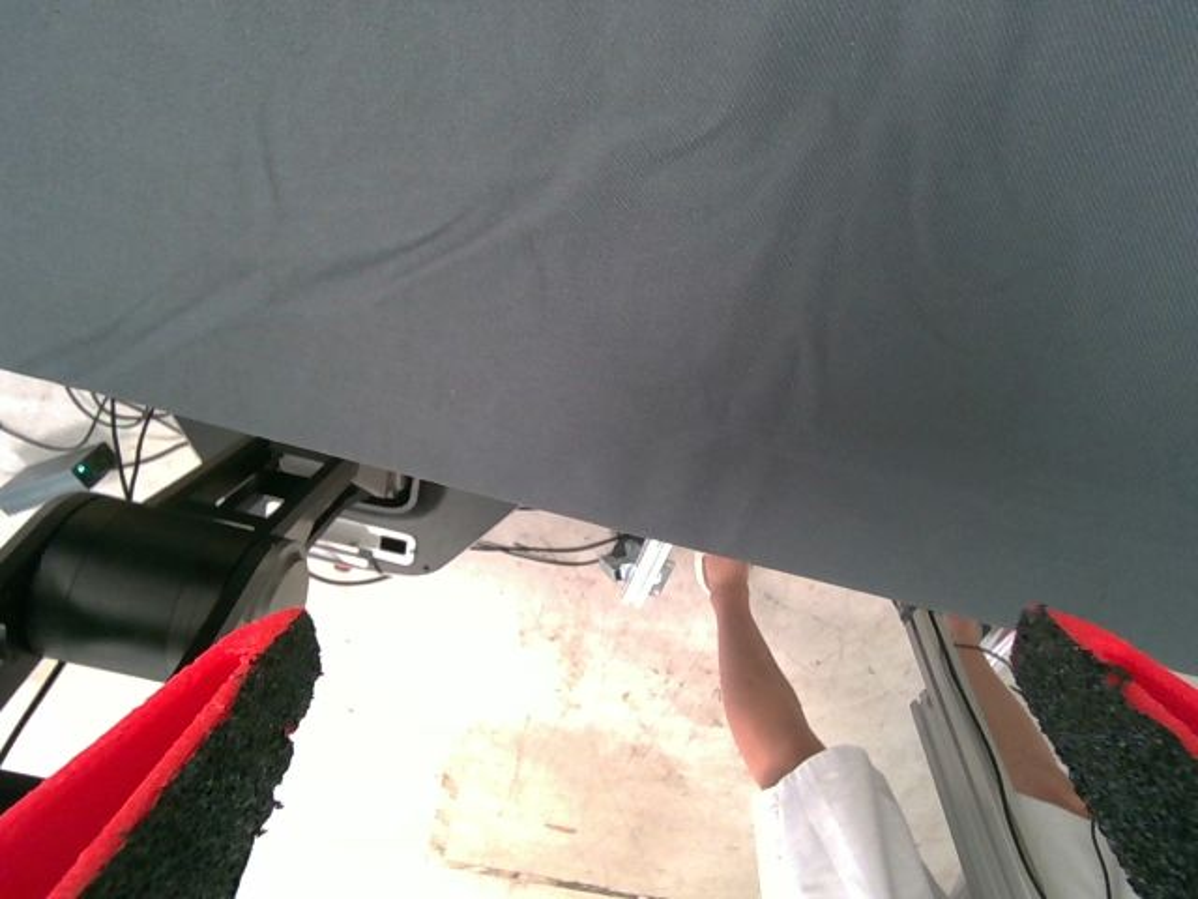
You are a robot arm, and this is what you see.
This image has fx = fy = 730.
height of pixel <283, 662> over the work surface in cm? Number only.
14.7
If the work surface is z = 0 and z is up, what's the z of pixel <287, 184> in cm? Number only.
0.0
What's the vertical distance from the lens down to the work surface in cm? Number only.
20.3
